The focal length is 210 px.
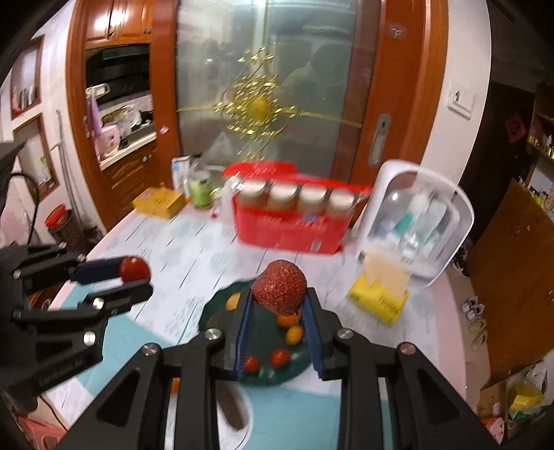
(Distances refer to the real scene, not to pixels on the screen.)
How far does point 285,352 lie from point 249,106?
631mm

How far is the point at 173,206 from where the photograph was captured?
2.105ft

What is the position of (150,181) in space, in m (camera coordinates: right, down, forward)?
(-1.086, -0.482, 1.520)

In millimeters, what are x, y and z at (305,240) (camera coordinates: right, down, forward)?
(69, 5, 532)

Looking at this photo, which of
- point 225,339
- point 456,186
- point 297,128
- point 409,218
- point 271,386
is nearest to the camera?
point 225,339

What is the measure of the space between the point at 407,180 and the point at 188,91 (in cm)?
70.0

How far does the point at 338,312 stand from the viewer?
44.5cm

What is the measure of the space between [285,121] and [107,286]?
0.678 metres

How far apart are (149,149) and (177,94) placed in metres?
1.143

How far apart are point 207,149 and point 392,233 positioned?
0.638 metres

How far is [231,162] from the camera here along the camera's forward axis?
2.229 feet

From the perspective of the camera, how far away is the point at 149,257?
512 mm

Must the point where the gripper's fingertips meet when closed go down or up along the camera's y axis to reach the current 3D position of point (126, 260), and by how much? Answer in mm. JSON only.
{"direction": "up", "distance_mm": 20}

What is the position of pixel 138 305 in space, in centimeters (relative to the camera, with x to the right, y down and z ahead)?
(-33.0, 16.0, 40.3)

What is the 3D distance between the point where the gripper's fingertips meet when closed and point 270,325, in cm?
31.2

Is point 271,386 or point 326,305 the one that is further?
point 326,305

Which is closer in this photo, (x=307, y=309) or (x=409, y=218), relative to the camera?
(x=307, y=309)

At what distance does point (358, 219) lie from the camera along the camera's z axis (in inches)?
26.15

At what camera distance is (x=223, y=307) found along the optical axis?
0.420 metres

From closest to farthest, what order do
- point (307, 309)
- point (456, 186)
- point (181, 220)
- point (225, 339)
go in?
point (225, 339) < point (307, 309) < point (456, 186) < point (181, 220)

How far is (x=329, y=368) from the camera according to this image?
64 mm

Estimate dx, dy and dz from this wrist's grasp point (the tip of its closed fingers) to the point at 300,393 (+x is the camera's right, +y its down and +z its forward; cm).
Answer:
(4.0, 24.8, 18.0)

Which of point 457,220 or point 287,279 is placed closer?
point 287,279

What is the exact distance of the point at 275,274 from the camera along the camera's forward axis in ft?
0.353

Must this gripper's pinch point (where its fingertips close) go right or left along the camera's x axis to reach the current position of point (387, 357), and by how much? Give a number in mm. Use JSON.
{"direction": "right", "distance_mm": 41}

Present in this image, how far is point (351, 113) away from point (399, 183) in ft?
0.779

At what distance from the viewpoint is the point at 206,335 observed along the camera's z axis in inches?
2.98
